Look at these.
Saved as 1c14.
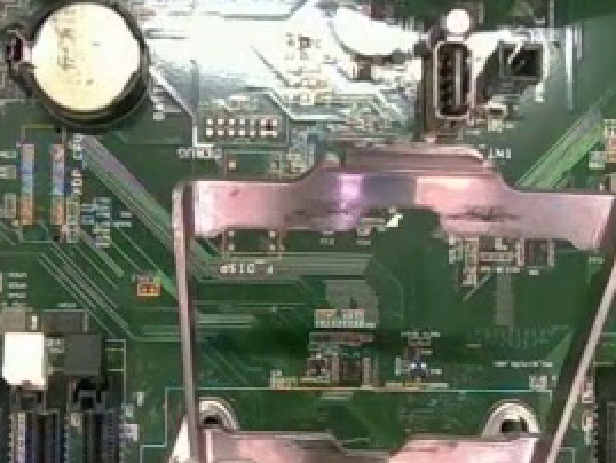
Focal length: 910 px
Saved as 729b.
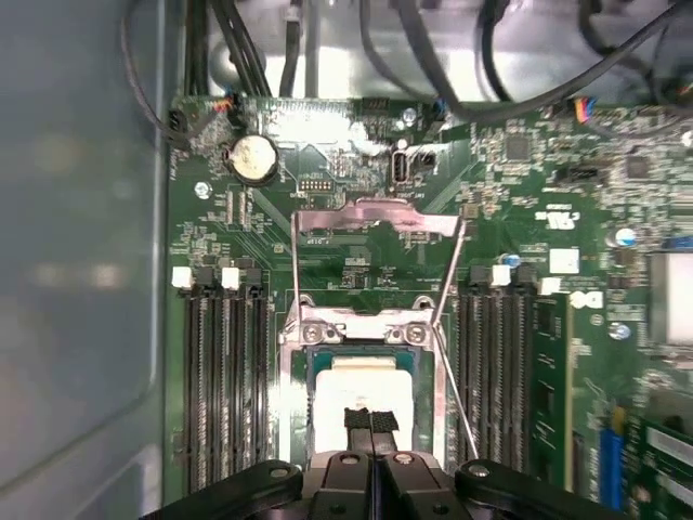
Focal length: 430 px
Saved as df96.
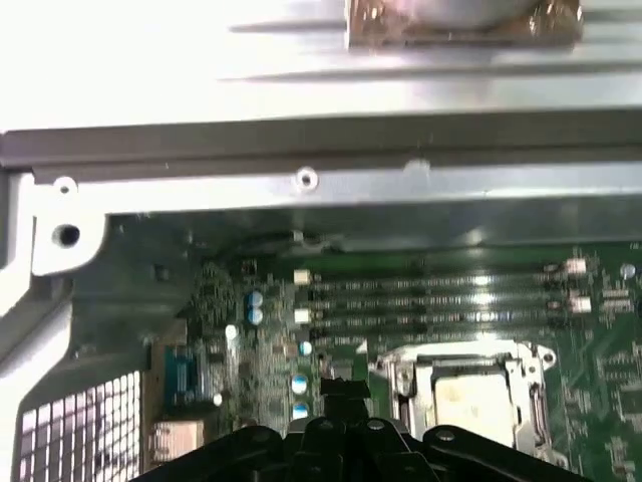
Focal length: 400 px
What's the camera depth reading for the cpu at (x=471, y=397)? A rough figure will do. Approx. 213mm.
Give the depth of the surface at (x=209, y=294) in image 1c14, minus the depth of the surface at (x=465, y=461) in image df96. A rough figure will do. 69mm.
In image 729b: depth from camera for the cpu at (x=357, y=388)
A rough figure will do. Approx. 192mm.
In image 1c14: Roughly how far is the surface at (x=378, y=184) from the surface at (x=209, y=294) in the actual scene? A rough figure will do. Approx. 38mm.
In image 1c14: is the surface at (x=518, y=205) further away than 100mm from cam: Yes.
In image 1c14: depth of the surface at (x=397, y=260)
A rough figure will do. Approx. 171mm.
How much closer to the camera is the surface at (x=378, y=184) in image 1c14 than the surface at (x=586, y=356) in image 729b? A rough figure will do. 33mm.
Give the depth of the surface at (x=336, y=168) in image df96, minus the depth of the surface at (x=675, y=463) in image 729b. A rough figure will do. -78mm.
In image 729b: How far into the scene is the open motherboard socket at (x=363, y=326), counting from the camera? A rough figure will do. Approx. 195mm.
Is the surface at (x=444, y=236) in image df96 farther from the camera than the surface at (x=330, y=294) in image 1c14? Yes.
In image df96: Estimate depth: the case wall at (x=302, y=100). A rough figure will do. Approx. 259mm.
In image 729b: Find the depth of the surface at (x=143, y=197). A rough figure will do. Approx. 180mm.
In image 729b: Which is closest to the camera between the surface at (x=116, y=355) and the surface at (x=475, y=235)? The surface at (x=116, y=355).
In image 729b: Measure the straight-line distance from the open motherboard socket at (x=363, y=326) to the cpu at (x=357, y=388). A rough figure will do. Approx. 28mm.
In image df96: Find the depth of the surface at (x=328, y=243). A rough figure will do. Approx. 218mm.
